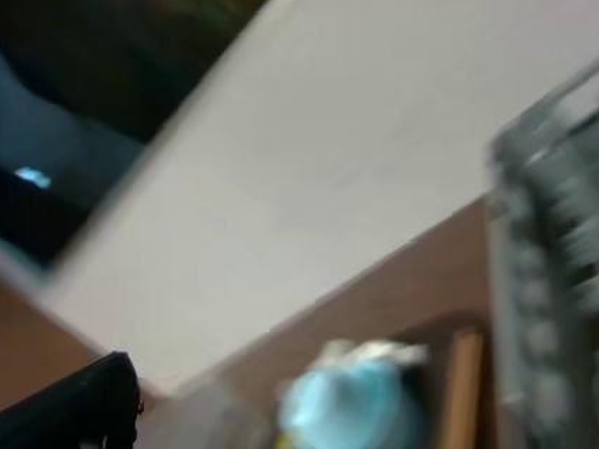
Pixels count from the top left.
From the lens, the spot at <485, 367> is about 14.3 inches away.
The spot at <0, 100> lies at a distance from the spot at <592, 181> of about 36.6 inches.
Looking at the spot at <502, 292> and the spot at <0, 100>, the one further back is the spot at <0, 100>.
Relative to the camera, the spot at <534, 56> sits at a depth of 19.2 inches.
